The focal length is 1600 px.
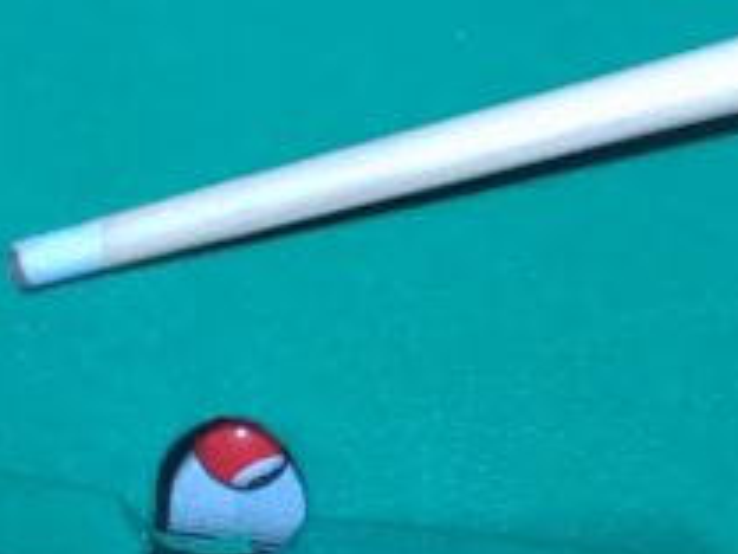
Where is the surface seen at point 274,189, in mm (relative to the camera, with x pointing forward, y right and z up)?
(358, -21, 19)

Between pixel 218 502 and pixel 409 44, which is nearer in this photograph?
pixel 409 44

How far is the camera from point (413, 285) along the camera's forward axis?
37.2 centimetres

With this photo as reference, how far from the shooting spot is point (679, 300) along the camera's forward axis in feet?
1.229

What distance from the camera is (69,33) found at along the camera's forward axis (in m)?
0.368

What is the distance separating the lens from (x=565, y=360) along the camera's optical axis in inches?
14.70

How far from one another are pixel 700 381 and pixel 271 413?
0.325 feet

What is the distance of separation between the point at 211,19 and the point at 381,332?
0.268 ft

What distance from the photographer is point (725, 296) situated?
0.375m

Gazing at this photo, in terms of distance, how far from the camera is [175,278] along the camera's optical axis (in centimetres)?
36.9

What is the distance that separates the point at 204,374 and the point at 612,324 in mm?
95

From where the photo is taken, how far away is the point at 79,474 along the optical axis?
0.367m

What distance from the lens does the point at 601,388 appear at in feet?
1.225

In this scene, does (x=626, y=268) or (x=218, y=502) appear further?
(x=218, y=502)

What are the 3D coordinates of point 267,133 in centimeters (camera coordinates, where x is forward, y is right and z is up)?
(37.0, -2.3, 3.3)

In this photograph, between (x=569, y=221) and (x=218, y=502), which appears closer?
(x=569, y=221)

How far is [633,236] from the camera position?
37.5 centimetres

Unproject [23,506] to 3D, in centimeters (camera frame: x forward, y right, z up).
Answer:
(35.7, -7.8, -5.2)

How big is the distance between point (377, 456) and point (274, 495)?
0.135 ft

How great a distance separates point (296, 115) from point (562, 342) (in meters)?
0.081

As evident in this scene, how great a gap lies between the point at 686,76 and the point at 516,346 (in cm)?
7.1
